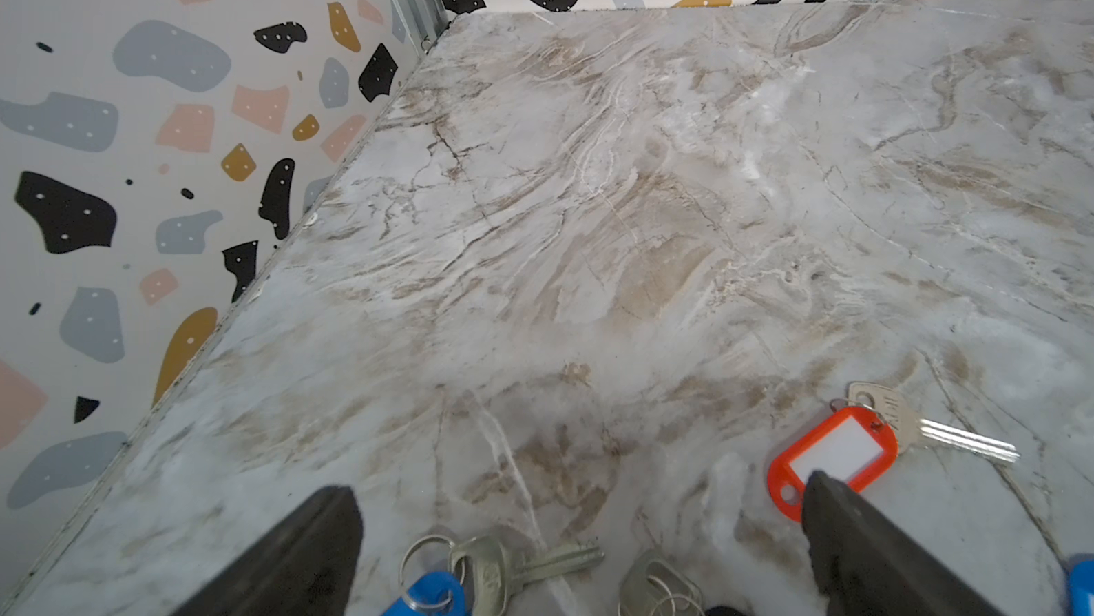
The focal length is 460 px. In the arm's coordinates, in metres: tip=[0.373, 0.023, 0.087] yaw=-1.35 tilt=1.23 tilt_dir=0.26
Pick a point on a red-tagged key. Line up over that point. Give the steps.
Red-tagged key: at (834, 455)
Where the gripper would land: (610, 581)
Gap right in the image: about 0.081 m
Gap up in the image: about 0.032 m
Image right, in the arm's axes = (cos(yaw), sin(yaw)) = (cos(-1.35), sin(-1.35)) = (0.219, -0.976)
Image up, in the arm's axes = (-sin(yaw), cos(yaw)) = (0.976, 0.219)
Move = gap right * image right + gap up * image up = 0.081 * (0.219, -0.976) + 0.032 * (0.976, 0.219) = (0.049, -0.072) m
Target = tip + move = (0.373, 0.023) + (0.049, -0.072) = (0.422, -0.049) m
Distance to move = sqrt(0.049^2 + (-0.072)^2) = 0.087 m
Lined up to begin with (within 0.02 m)? 0.087 >= 0.02, so no
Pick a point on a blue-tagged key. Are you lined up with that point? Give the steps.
Blue-tagged key: at (429, 599)
Where the gripper would land: (610, 581)
Gap right in the image: about -0.057 m
Gap up in the image: about -0.005 m
Image right, in the arm's axes = (cos(yaw), sin(yaw)) = (cos(-1.35), sin(-1.35)) = (0.219, -0.976)
Image up, in the arm's axes = (-sin(yaw), cos(yaw)) = (0.976, 0.219)
Move = gap right * image right + gap up * image up = -0.057 * (0.219, -0.976) + (-0.005) * (0.976, 0.219) = (-0.017, 0.055) m
Target = tip + move = (0.373, 0.023) + (-0.017, 0.055) = (0.356, 0.078) m
Distance to move = sqrt((-0.017)^2 + 0.055^2) = 0.058 m
Lined up (within 0.02 m)? 0.058 >= 0.02, so no
